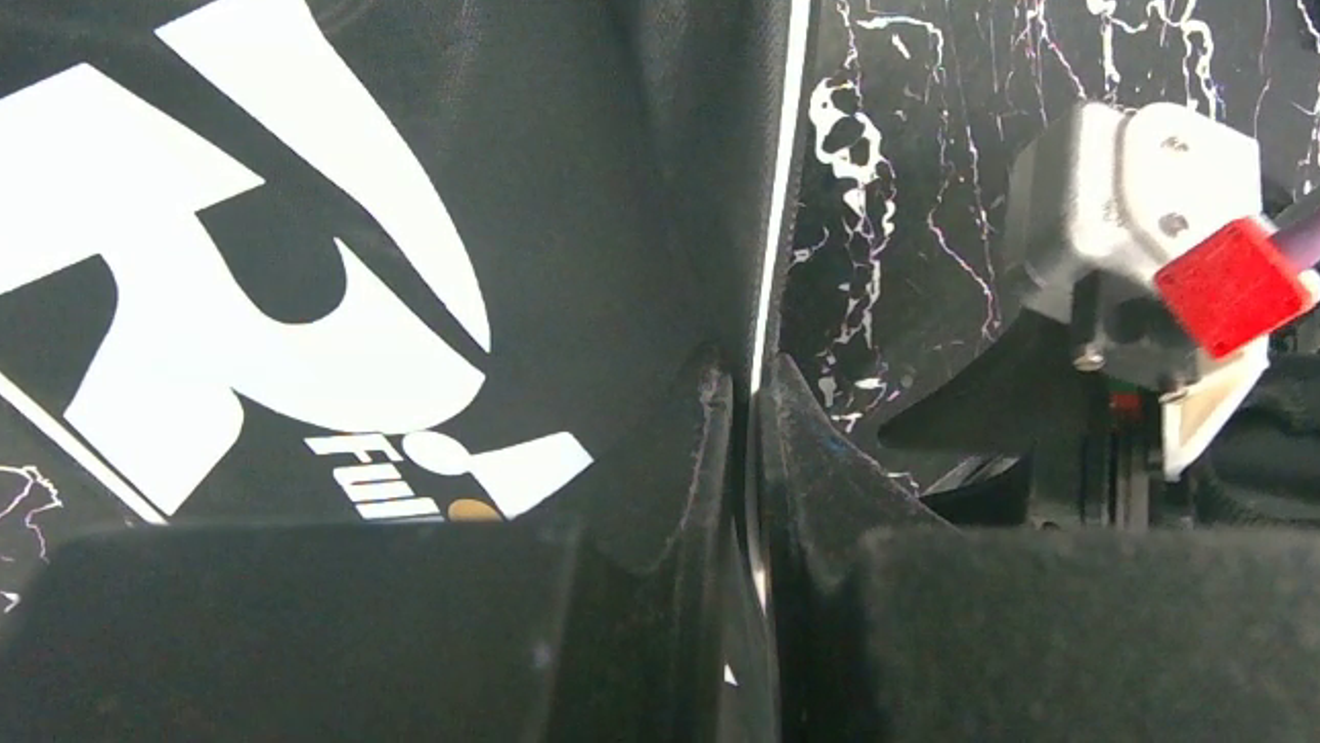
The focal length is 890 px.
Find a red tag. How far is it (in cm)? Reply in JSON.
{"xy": [1239, 283], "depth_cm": 15.1}
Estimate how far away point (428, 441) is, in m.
0.252
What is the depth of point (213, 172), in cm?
20.2
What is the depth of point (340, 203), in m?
0.217
